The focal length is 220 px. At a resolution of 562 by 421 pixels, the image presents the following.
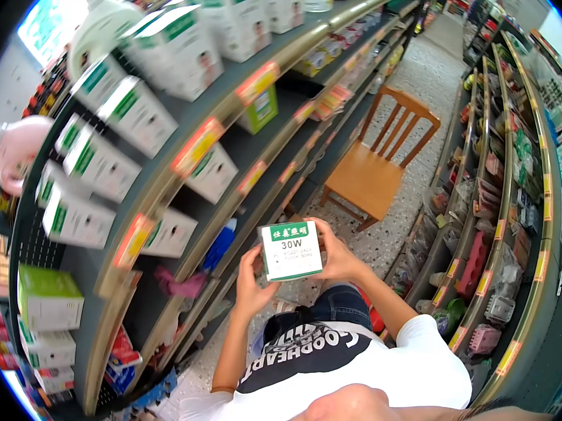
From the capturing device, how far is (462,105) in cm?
153.0

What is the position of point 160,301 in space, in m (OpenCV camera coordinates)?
(-0.373, 0.275, 0.540)

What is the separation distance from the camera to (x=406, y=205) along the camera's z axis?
4.723 ft

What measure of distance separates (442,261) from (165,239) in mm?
1298

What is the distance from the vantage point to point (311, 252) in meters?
0.394

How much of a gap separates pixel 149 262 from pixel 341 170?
38.91 inches

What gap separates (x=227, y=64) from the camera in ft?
1.094

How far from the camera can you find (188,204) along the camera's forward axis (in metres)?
0.519

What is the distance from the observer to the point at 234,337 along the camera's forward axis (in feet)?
1.278

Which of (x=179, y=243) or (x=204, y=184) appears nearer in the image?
(x=204, y=184)

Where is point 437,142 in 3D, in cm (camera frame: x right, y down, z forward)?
(149.5, -67.1, 159.5)

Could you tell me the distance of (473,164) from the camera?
1059mm

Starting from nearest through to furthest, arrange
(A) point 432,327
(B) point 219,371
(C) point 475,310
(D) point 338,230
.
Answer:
(A) point 432,327 → (B) point 219,371 → (C) point 475,310 → (D) point 338,230

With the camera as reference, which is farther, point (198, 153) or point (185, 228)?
point (185, 228)

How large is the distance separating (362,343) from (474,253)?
87.4 cm

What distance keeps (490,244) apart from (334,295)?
2.585ft

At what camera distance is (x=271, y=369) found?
0.263 metres

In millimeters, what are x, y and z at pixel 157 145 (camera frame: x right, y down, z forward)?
(-197, -103, 290)

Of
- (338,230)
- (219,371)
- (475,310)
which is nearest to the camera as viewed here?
(219,371)

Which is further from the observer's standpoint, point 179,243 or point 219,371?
point 179,243

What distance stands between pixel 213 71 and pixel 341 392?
0.427 metres

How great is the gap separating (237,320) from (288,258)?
0.566 ft

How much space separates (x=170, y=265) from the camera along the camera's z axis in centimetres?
51.7
